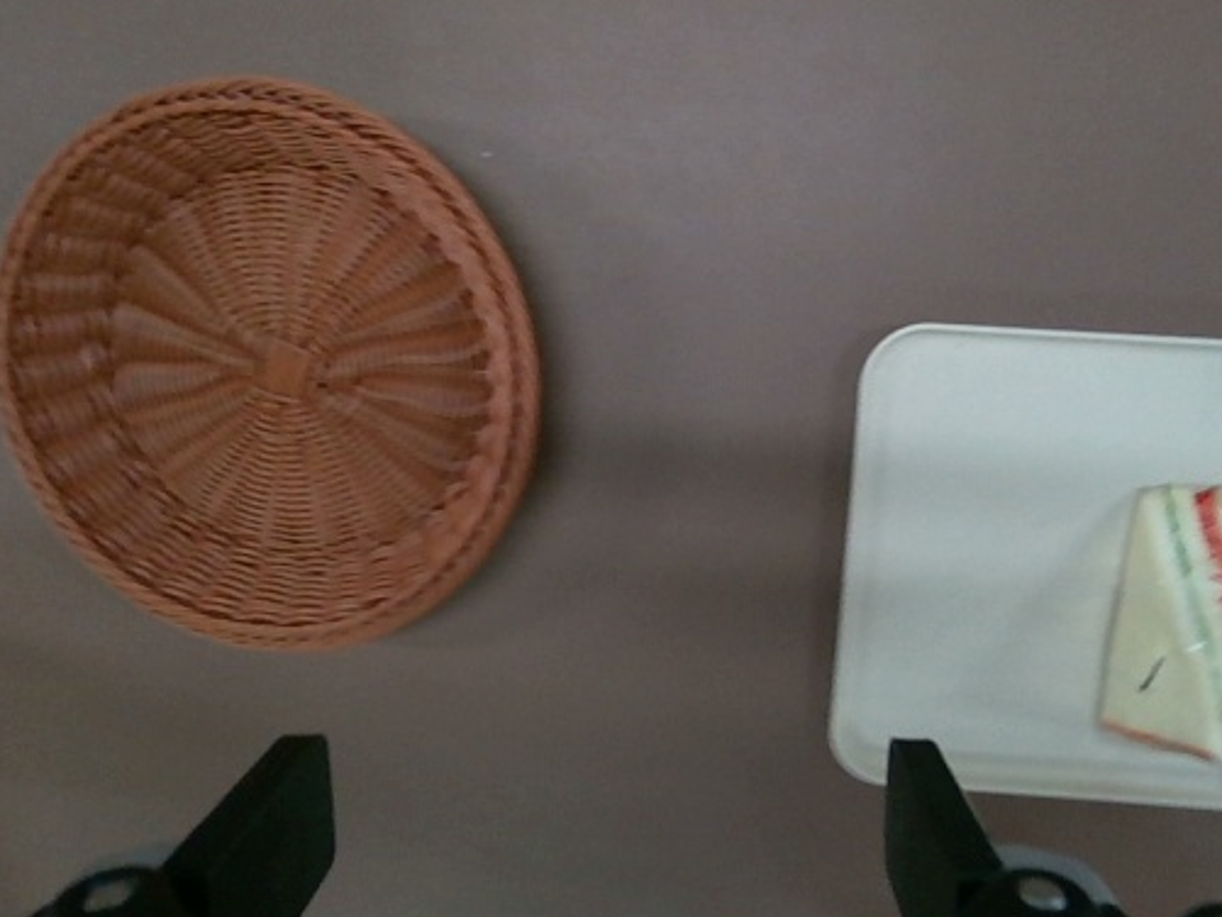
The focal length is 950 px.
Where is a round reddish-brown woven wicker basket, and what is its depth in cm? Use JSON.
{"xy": [267, 369], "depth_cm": 51.9}
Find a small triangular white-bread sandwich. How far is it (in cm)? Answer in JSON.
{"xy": [1193, 674], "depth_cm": 44.0}
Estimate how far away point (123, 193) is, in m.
0.488
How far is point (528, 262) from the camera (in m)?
0.511
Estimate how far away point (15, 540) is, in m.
0.567
